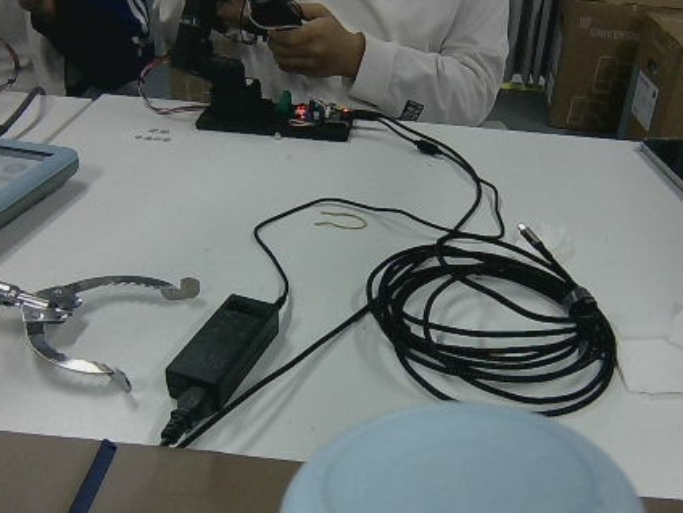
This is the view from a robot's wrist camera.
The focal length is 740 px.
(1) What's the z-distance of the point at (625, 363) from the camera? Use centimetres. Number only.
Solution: 61.4
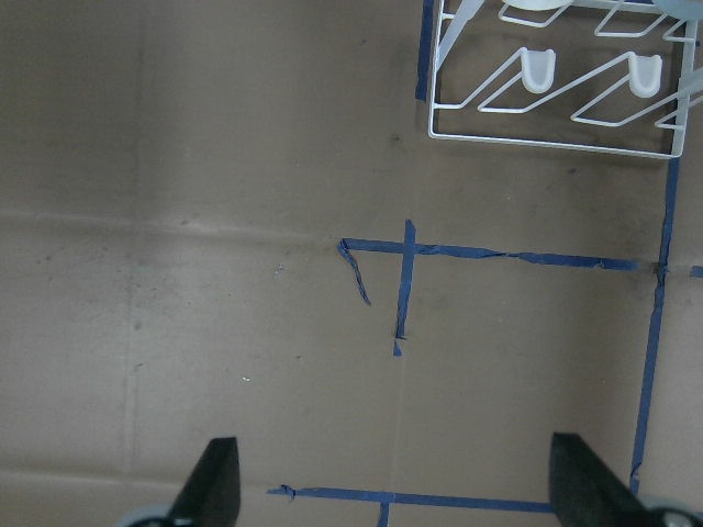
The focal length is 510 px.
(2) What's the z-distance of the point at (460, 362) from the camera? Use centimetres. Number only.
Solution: 48.9
